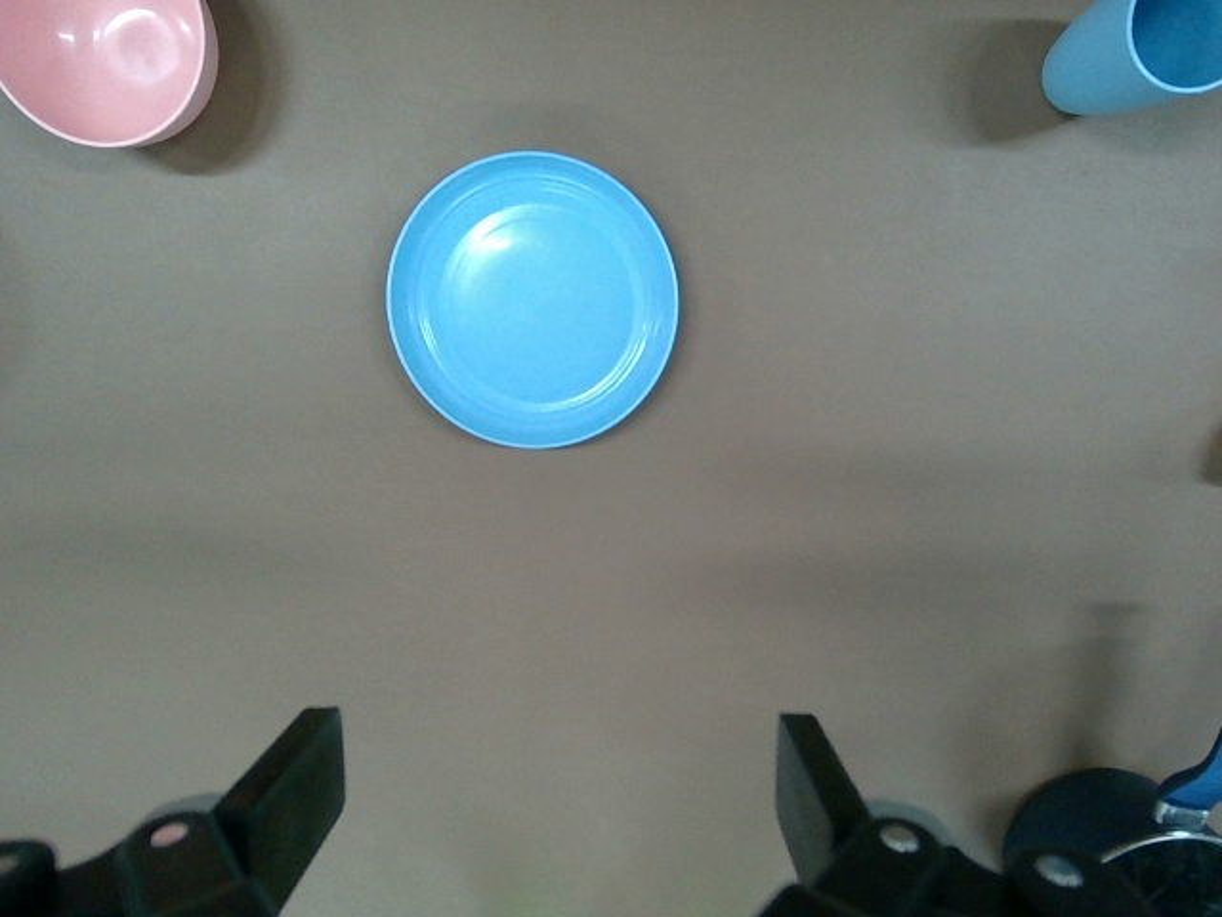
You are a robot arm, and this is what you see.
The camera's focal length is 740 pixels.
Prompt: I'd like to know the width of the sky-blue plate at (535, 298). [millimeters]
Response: 201

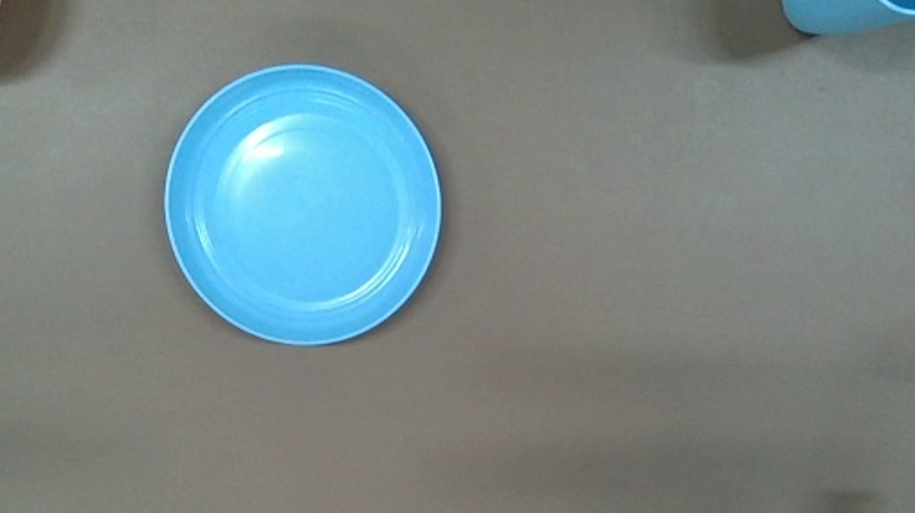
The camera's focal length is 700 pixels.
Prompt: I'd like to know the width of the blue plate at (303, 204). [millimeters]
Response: 202

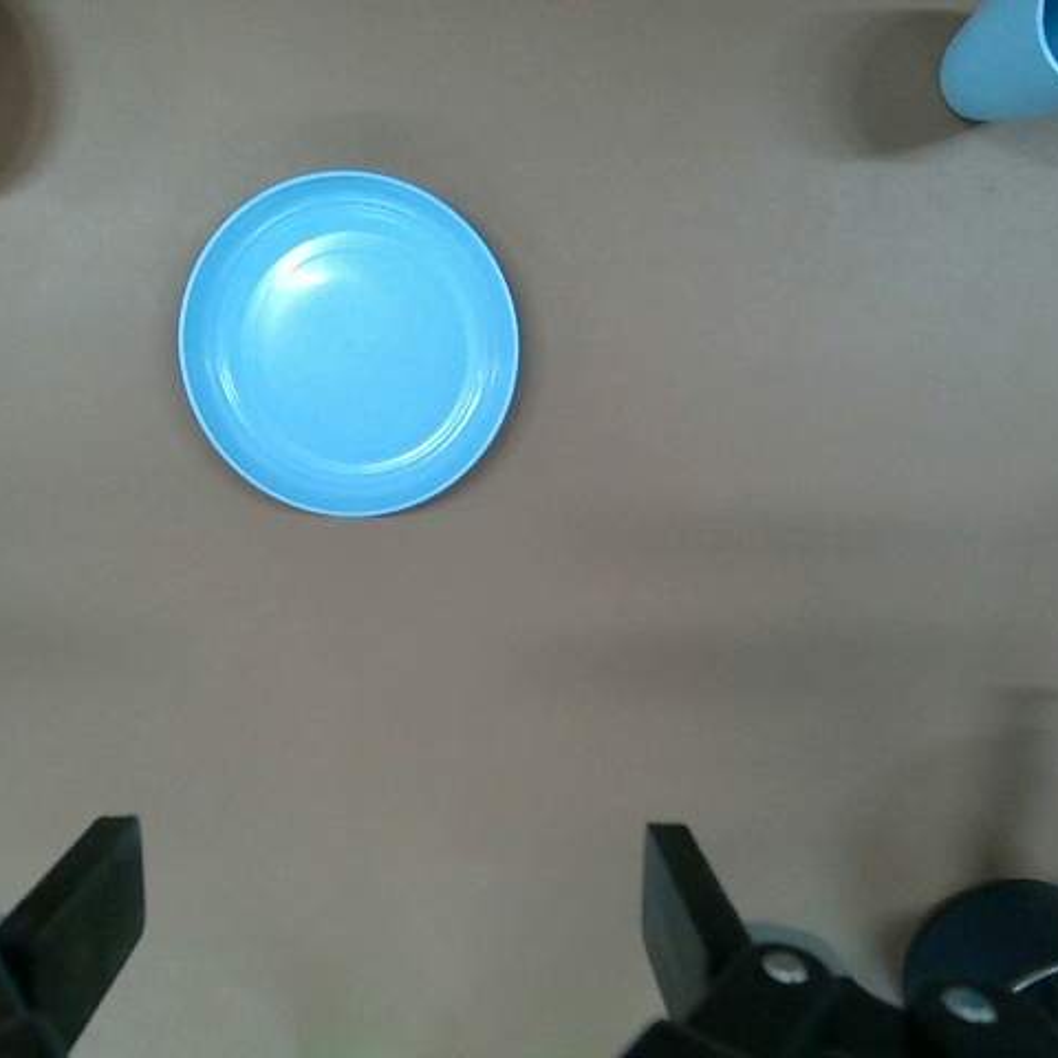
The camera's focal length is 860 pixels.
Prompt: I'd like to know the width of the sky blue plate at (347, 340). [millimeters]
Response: 201

